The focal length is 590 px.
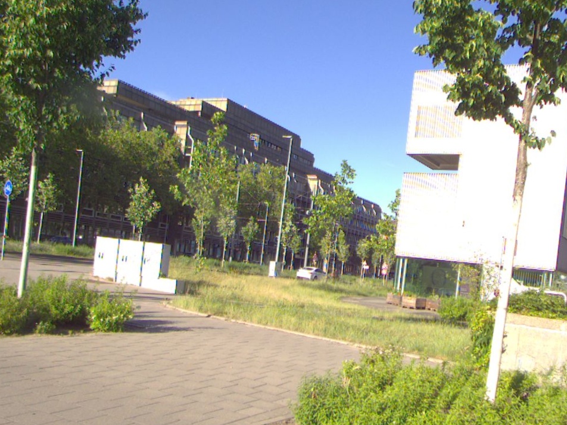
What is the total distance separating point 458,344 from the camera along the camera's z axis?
10.3 metres

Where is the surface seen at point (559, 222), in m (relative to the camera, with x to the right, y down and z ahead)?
(14.66, 0.49, 30.10)

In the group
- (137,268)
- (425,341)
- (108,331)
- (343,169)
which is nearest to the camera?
(108,331)

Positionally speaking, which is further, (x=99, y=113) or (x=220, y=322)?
(x=220, y=322)

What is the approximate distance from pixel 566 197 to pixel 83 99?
1108 inches

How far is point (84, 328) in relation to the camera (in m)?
9.06

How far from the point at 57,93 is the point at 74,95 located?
304 millimetres

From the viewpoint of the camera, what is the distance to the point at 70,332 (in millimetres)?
8641

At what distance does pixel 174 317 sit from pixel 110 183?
205ft

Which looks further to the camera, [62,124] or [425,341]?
[425,341]

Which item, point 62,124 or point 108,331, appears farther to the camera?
point 62,124

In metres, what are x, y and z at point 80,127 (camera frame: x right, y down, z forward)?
(-3.07, -1.21, 9.53)

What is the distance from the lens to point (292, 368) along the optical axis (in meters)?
7.39

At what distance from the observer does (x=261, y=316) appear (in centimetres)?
1177

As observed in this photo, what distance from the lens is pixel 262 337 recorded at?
382 inches

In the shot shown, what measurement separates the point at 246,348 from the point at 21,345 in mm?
2871

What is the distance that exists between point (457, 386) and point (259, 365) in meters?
2.62

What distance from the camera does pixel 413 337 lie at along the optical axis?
11907 millimetres

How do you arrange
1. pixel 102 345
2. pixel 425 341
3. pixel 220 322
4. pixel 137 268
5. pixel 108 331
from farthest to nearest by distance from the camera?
pixel 137 268 → pixel 220 322 → pixel 425 341 → pixel 108 331 → pixel 102 345

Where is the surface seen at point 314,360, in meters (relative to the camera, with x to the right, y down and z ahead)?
(0.43, 1.99, 8.04)

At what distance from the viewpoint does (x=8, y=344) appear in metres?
7.25

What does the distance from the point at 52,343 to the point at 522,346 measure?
6.46m

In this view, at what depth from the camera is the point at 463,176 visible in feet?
110
